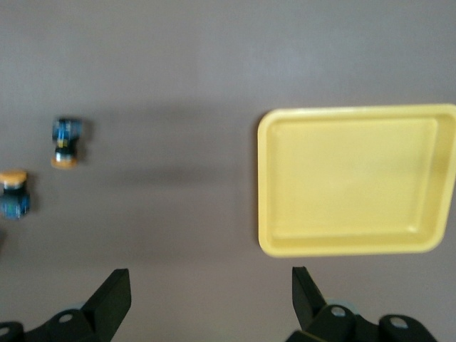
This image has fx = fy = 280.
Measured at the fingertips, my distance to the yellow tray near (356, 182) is 16 inches.
